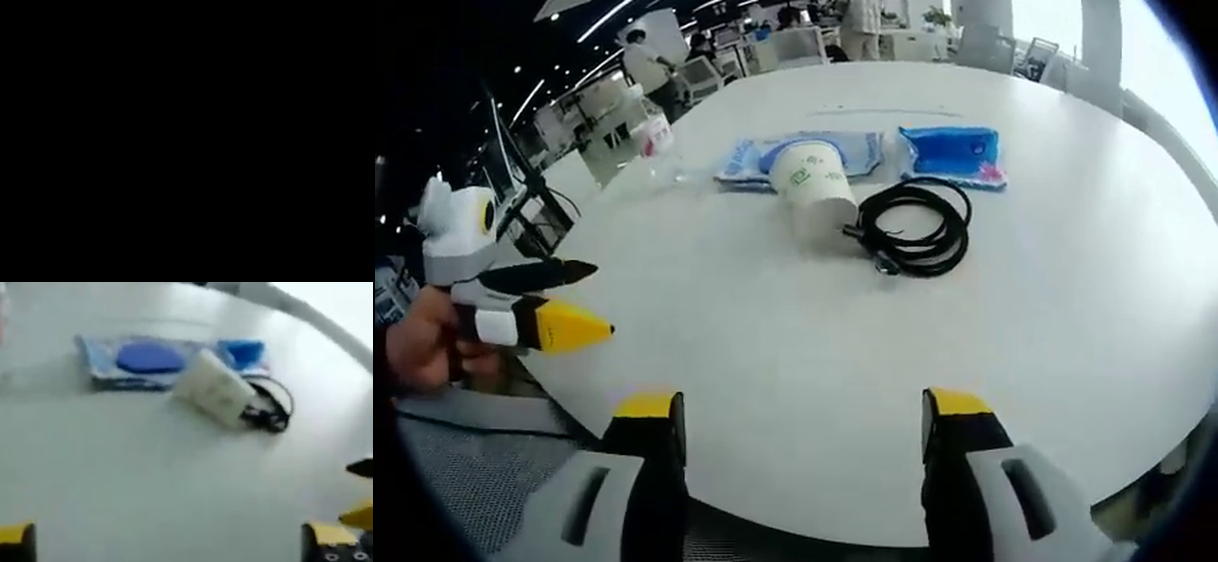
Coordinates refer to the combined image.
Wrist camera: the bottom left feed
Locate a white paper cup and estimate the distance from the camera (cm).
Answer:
(214,386), 25.3 cm

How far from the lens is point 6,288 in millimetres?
503

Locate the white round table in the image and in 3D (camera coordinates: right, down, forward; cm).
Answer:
(135,493), at (-4.1, 5.8, 17.8)

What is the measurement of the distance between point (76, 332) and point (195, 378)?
0.813ft

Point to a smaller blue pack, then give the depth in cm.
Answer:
(243, 349), 40.7 cm

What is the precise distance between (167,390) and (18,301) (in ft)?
1.64

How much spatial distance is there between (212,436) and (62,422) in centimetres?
16.2

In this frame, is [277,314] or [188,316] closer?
[188,316]

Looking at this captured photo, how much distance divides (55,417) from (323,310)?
2662mm

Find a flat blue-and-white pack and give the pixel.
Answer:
[100,364]

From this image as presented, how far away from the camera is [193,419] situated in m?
0.27

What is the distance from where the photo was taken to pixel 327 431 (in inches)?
14.41

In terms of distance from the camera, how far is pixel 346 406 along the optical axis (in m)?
0.51

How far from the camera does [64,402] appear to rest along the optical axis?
0.737ft

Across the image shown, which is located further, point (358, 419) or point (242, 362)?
point (358, 419)

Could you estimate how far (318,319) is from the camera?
2.00 m

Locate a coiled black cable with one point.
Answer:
[273, 402]

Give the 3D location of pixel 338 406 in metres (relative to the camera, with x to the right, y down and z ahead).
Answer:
(0.388, -0.045, 0.489)

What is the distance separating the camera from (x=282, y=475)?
24.6cm

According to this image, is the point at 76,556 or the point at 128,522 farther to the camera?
the point at 128,522

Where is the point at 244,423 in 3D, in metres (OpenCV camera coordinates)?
(0.077, 0.001, 0.296)

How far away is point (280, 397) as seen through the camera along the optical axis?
0.39 meters
